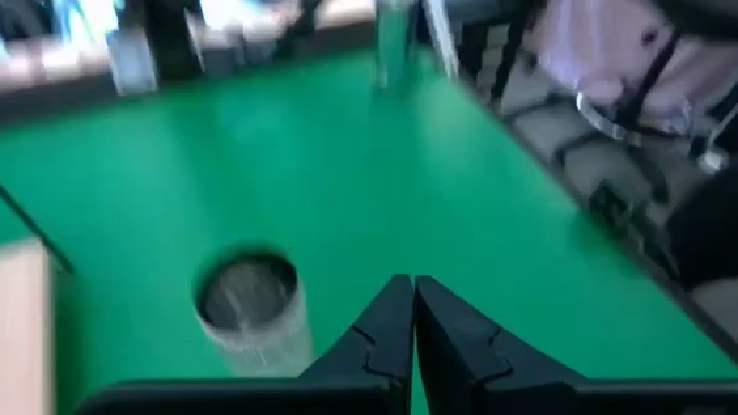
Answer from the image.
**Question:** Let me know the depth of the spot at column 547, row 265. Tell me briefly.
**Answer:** The camera sees the spot at column 547, row 265 at a depth of 17.3 in.

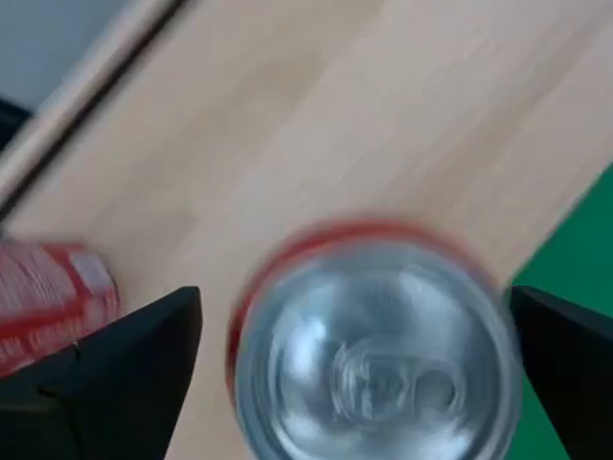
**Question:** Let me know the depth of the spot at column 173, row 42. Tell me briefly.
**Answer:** The camera sees the spot at column 173, row 42 at a depth of 8.9 in.

